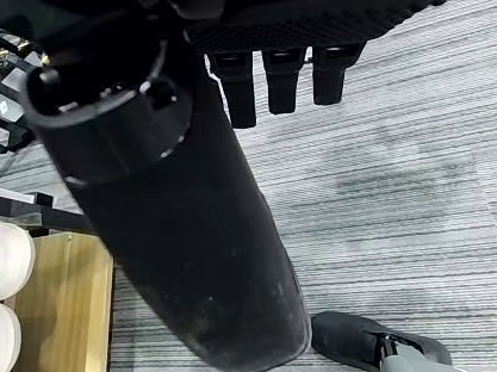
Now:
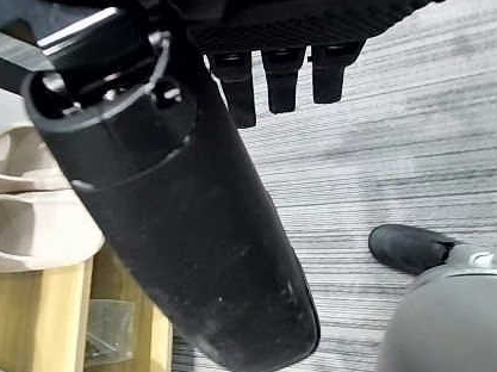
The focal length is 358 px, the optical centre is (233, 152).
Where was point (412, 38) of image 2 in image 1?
[342, 126]
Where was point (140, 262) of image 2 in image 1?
on the gripper
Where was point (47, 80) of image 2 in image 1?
on the gripper
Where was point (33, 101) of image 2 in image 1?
on the gripper
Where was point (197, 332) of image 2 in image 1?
on the gripper
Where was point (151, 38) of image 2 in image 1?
moved
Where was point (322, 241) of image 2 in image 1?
hidden
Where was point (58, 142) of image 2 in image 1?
on the gripper
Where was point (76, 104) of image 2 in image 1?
on the gripper
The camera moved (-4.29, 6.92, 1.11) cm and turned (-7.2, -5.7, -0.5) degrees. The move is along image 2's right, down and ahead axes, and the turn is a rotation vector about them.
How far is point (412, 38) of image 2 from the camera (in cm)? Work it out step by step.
Match in image 1: (342, 126)
Lens distortion: small
Corrected for the turn = (342, 126) rotated by (7.2, 5.7, 0.5) degrees = (385, 79)
Shift in y = 79 - 38 = 41 px
Pixels from centre = 79 - 152 = -73 px
Depth = (focal length * move down - pixels from centre * move ahead) / shift = (358 * 6.92 - (-73) * 1.11) / 41 = (2477.36 - (-81.03)) / 41 = 2558.39 / 41 = 62.4 cm
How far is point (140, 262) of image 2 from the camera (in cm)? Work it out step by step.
Match in image 1: it moves with the camera, so can't triangulate
Depth ~ 8.0 cm
